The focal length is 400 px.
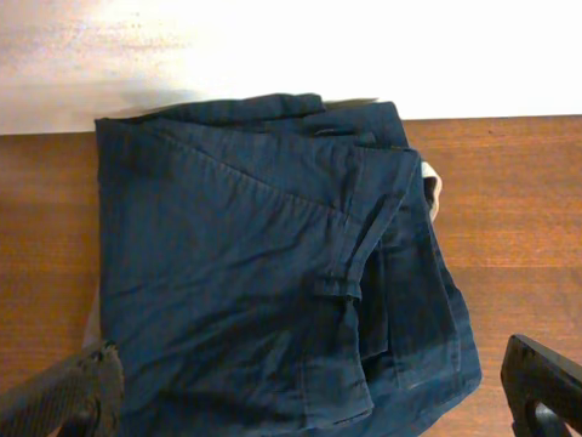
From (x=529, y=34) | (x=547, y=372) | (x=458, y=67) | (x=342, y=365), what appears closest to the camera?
(x=547, y=372)

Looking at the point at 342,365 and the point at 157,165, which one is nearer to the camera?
the point at 342,365

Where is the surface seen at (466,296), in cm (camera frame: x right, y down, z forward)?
(15.7, 7.0, 34.3)

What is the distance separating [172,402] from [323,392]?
0.107 metres

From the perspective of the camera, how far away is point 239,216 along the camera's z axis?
0.315m

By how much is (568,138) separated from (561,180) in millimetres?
45

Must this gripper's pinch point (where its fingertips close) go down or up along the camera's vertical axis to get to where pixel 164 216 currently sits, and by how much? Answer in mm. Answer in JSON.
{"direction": "up", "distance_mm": 35}

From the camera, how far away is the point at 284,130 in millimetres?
345

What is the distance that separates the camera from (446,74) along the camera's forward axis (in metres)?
0.327

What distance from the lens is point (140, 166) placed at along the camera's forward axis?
0.323 meters

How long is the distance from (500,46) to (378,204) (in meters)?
0.154

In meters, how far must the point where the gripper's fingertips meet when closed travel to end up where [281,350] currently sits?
0.183

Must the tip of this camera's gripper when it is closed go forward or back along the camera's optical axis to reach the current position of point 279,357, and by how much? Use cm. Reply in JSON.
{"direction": "forward", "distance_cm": 17.2}

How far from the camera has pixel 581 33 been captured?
10.80 inches

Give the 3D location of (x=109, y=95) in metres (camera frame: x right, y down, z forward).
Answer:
(-0.168, -0.115, 0.377)

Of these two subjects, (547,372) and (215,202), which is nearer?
(547,372)

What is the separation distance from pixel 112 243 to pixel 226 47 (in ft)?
0.572

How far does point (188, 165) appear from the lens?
32.2 centimetres

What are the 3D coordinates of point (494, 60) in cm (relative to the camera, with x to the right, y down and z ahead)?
(16.4, -12.8, 30.6)

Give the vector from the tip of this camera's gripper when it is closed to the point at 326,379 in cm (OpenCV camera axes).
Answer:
(1.8, 6.8, 15.4)

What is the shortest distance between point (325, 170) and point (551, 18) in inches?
7.58

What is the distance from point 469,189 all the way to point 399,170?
0.116 m

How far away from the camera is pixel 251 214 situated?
0.315 metres

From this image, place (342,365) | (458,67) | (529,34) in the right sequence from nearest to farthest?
(342,365) < (529,34) < (458,67)

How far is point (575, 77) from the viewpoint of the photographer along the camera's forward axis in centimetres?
32.2

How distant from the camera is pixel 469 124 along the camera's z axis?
38.6 centimetres

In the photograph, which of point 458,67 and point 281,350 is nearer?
point 281,350
